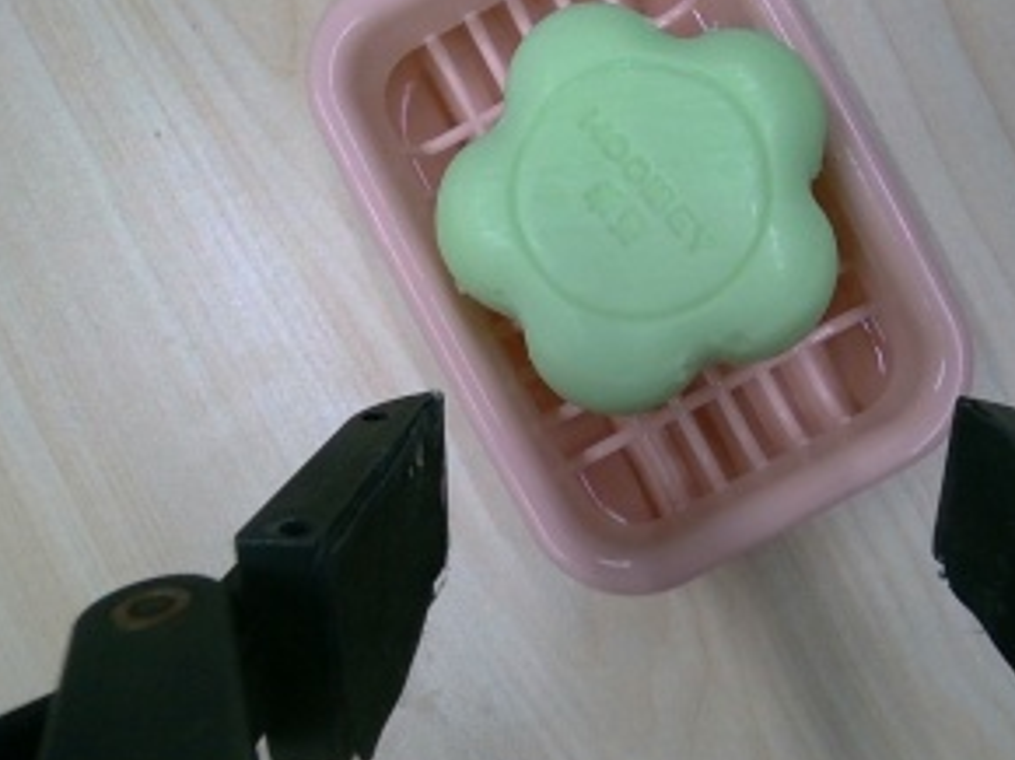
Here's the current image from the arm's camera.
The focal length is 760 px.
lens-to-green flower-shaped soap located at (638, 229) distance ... 11 cm
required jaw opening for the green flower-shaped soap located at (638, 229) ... 6 cm
